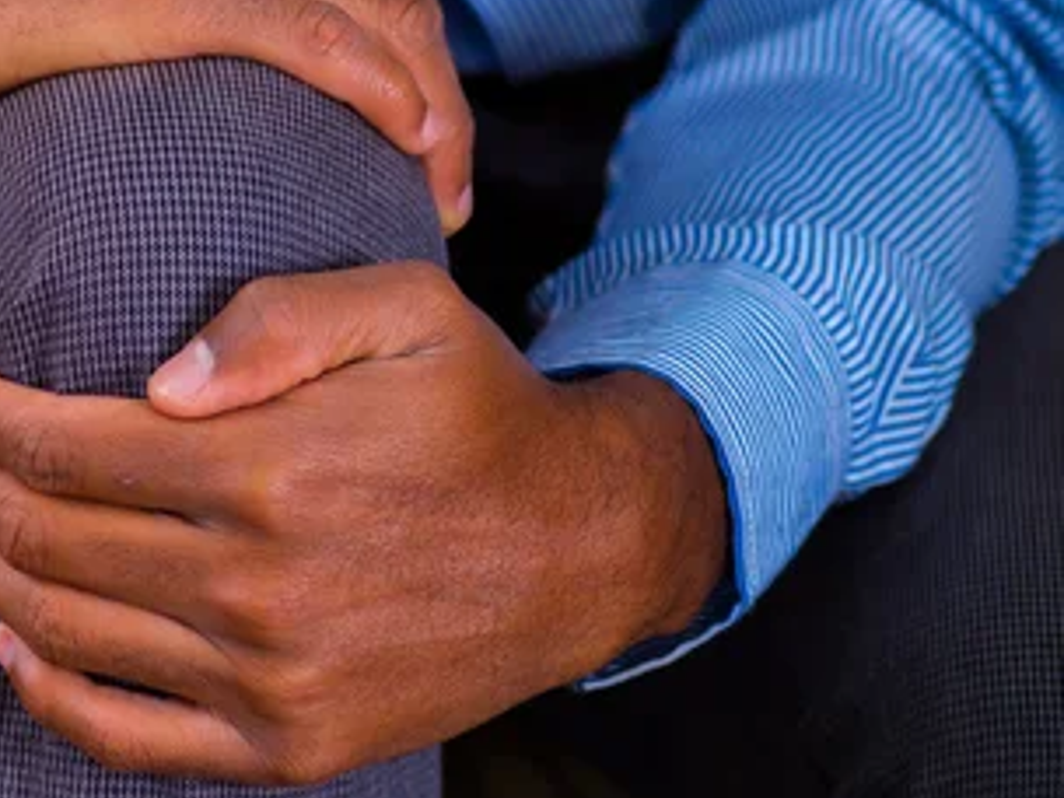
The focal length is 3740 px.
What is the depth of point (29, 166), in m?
0.766
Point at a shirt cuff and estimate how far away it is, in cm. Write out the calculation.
Location: (733, 400)
Opposite edges: (677, 267), (775, 575)
Size in pixels = √((775 − 677)² + (575 − 267)²) = 323 px
True size ≈ 7.5 cm
Distance = focal length × true size / size in pixels = 3740 × 7.5 / 323 = 86.8 cm
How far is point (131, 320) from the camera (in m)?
0.739
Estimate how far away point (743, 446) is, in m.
0.849
